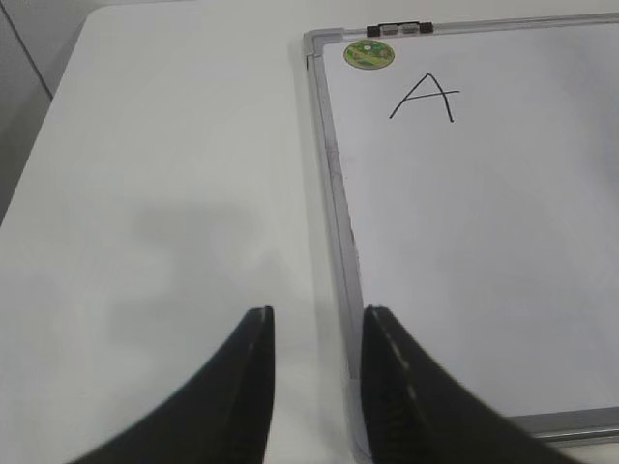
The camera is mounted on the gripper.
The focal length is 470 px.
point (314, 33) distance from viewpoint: 0.60 m
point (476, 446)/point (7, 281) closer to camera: Point (476, 446)
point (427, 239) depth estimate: 0.42 m
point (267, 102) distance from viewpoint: 0.53 m
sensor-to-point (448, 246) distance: 0.41 m
